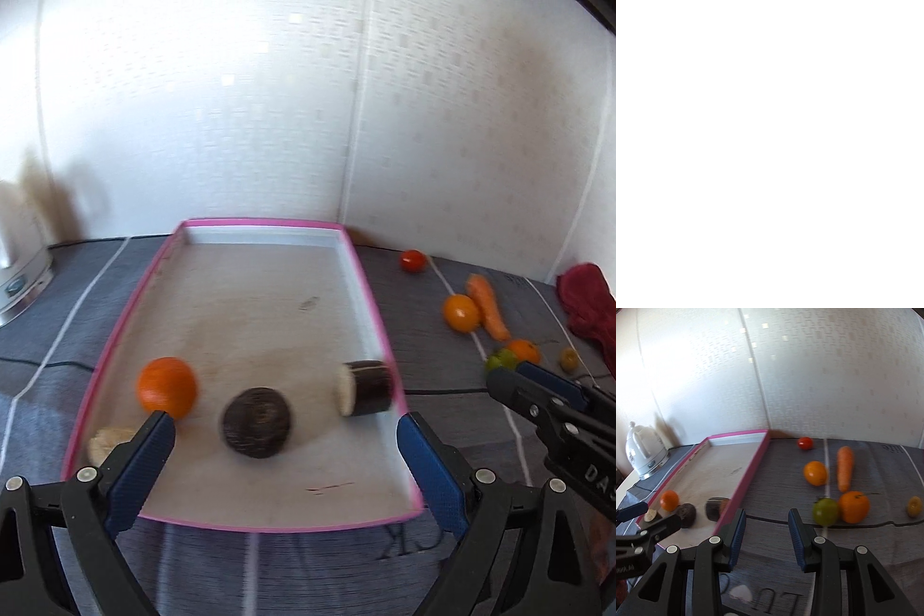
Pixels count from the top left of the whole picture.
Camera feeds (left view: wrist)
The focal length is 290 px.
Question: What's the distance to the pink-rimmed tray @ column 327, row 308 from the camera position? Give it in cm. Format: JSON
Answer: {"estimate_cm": 25.8}

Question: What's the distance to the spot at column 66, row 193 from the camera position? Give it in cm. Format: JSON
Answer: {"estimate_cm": 26.8}

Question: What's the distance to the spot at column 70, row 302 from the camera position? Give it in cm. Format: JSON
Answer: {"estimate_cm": 22.9}

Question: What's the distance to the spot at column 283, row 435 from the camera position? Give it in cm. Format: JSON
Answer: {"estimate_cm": 14.5}

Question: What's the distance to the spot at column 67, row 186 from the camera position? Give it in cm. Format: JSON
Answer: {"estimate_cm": 26.2}

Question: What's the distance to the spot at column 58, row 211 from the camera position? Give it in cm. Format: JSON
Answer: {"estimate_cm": 28.1}

